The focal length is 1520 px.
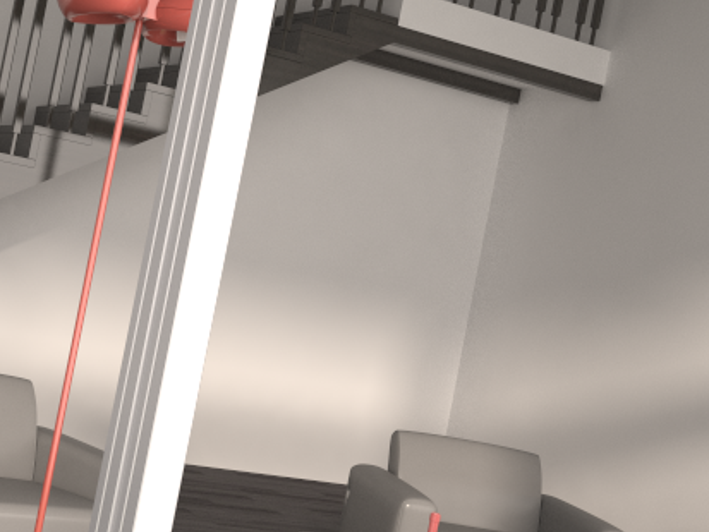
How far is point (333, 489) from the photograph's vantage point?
9530 millimetres

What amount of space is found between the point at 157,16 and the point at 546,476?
6508 mm

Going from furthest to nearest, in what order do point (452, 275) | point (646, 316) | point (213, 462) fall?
point (452, 275) > point (213, 462) > point (646, 316)

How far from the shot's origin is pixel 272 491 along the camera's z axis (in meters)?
8.91

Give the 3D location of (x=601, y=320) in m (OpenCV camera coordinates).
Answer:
(1.46, 0.32, 9.03)

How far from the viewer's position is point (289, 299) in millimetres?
9614

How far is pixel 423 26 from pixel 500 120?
65.1 inches

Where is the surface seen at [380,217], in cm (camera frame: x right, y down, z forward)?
(17, -32, 988)

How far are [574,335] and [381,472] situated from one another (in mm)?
3332

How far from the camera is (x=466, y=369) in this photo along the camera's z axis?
1018cm

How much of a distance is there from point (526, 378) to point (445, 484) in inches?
132

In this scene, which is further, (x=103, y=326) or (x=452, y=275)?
(x=452, y=275)

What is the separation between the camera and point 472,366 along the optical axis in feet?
33.2

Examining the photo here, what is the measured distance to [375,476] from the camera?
609 centimetres

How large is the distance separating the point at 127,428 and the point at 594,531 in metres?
4.07

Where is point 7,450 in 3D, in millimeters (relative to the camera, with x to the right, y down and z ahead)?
(-1202, 639, 5248)

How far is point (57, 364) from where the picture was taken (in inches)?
352

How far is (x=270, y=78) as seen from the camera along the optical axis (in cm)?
835

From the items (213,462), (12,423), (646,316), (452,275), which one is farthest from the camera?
(452,275)

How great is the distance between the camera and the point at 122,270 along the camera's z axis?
29.8 ft

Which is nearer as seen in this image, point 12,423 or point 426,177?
point 12,423

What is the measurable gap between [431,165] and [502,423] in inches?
68.7
